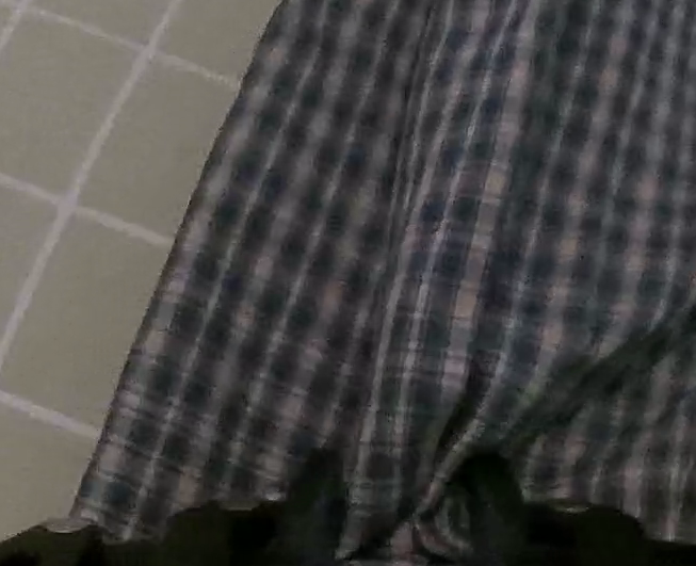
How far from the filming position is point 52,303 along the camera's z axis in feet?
0.548

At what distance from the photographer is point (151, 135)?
0.185 meters

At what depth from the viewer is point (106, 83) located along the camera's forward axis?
0.185 m

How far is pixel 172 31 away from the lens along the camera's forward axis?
0.637 ft
